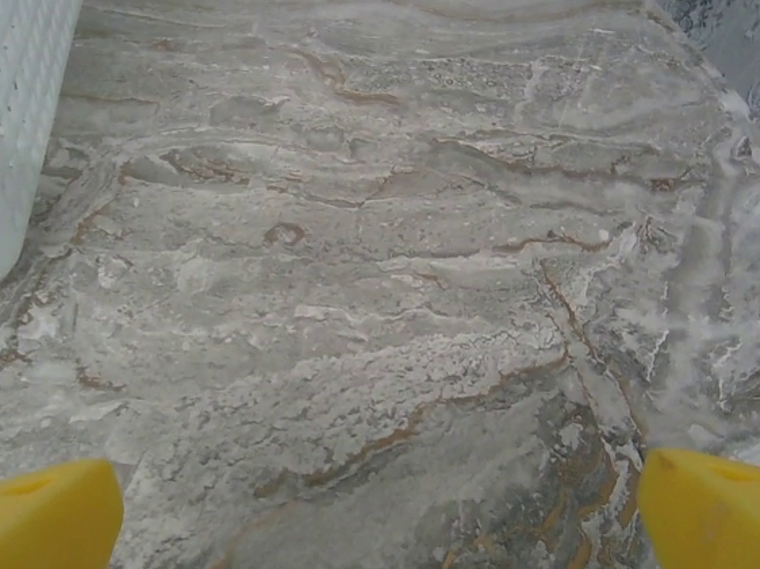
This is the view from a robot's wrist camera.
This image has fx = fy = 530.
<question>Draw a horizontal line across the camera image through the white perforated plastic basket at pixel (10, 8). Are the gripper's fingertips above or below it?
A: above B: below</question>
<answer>B: below</answer>
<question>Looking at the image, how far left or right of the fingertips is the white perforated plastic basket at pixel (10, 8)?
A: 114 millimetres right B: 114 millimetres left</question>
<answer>B: 114 millimetres left</answer>
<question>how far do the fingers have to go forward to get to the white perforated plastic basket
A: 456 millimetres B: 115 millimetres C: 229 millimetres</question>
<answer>B: 115 millimetres</answer>
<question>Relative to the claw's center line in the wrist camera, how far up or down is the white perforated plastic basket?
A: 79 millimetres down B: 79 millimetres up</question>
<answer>B: 79 millimetres up</answer>
